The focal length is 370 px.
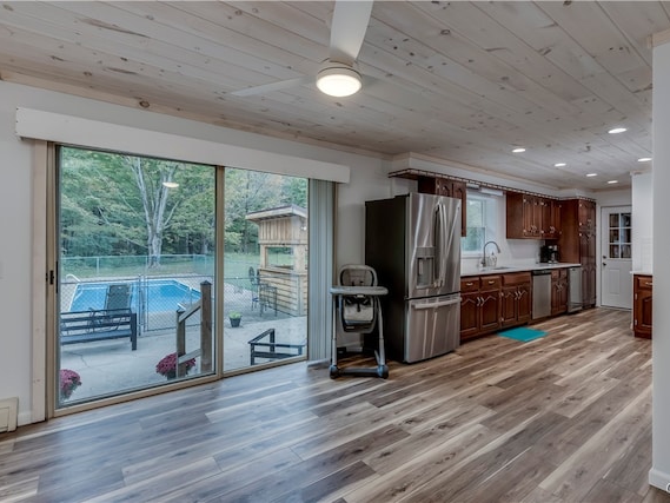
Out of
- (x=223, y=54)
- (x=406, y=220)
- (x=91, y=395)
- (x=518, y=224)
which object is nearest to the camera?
(x=223, y=54)

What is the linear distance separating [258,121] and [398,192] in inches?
83.7

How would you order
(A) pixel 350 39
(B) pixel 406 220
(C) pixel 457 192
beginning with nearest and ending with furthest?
(A) pixel 350 39 → (B) pixel 406 220 → (C) pixel 457 192

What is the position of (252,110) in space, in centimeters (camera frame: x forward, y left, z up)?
(315, 71, 121)

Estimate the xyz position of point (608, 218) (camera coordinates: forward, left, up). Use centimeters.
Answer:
(739, -553, 67)

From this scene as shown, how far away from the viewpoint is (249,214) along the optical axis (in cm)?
371

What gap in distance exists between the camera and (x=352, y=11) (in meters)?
1.31

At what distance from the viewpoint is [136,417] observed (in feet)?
9.01

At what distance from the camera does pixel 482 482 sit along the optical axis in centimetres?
201

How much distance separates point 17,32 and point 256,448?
110 inches

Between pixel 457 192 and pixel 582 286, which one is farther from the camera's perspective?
pixel 582 286

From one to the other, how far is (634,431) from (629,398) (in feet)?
2.20

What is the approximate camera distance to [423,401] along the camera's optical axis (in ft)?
9.93

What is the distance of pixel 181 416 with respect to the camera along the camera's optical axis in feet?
9.08

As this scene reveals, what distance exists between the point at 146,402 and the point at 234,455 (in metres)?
1.19

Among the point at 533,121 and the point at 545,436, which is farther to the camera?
the point at 533,121

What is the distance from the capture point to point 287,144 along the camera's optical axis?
384 centimetres

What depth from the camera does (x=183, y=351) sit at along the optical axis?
340 centimetres

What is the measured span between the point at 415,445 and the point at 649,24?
268 cm

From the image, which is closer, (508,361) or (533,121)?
(533,121)

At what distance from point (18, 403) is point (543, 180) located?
7.48m

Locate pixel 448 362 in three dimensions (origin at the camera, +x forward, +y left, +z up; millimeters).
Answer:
(4017, -1242, -1216)

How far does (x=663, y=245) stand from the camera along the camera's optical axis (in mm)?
1892
